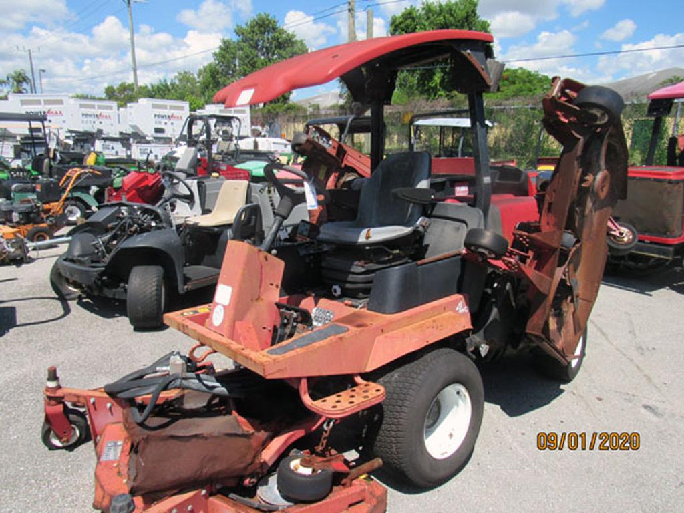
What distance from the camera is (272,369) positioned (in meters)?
2.11

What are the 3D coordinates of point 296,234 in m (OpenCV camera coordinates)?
(-0.31, -0.16, 3.57)

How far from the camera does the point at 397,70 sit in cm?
356

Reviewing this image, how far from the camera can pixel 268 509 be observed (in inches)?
85.7

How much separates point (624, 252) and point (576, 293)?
333 centimetres

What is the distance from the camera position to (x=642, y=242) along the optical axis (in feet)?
21.7

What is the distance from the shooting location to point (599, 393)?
3932 millimetres

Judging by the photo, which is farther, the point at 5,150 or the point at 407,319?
the point at 5,150

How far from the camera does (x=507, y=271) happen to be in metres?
3.14

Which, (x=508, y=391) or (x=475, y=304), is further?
(x=508, y=391)

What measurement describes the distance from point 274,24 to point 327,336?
5510 centimetres

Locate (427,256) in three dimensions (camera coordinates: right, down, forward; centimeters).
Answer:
(53, 0, 315)

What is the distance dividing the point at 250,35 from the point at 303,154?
52418 mm

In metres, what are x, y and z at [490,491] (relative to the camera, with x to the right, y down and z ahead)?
(0.81, 1.29, 2.79)

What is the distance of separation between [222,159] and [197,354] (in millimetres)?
8165

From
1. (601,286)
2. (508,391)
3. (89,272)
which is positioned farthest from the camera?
(601,286)

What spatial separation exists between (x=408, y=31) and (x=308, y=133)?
2378 cm

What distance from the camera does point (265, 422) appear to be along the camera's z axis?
8.45 feet

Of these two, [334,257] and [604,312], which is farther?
[604,312]

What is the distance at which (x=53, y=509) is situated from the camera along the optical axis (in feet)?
8.52

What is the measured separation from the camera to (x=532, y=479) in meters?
2.90

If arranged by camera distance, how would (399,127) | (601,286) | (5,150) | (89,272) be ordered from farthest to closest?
1. (5,150)
2. (399,127)
3. (601,286)
4. (89,272)

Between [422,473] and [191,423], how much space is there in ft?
3.93
